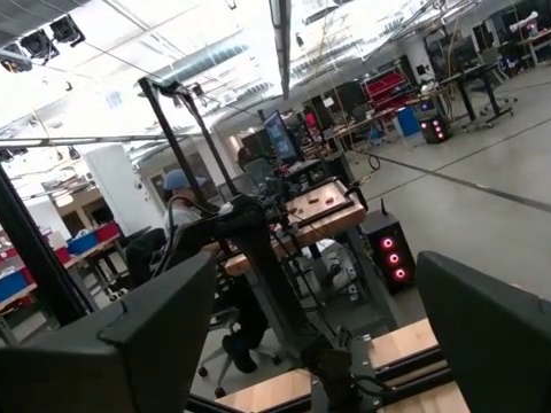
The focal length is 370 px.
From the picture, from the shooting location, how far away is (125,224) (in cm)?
498.1

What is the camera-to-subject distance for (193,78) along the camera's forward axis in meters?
5.166

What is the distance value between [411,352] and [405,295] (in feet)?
6.113

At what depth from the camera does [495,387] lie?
7.3 centimetres

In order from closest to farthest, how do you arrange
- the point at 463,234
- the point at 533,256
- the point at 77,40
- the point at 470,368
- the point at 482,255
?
the point at 470,368
the point at 533,256
the point at 482,255
the point at 463,234
the point at 77,40

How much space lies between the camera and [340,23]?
5.192m

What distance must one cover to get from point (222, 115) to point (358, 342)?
487.9 centimetres

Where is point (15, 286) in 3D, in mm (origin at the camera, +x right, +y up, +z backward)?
(-2451, -754, -3570)

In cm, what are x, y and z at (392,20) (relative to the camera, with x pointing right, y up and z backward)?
(166.6, 266.2, -522.6)

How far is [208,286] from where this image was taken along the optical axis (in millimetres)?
98

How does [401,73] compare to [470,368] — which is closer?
[470,368]

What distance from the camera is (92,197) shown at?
5331mm

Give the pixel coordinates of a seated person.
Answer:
[181, 212]

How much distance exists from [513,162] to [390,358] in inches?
151.90

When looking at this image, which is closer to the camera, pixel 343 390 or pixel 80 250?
pixel 343 390

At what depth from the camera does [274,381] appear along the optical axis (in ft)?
2.732

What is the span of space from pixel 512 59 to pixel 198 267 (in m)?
6.869

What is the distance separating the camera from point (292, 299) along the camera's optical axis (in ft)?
1.997
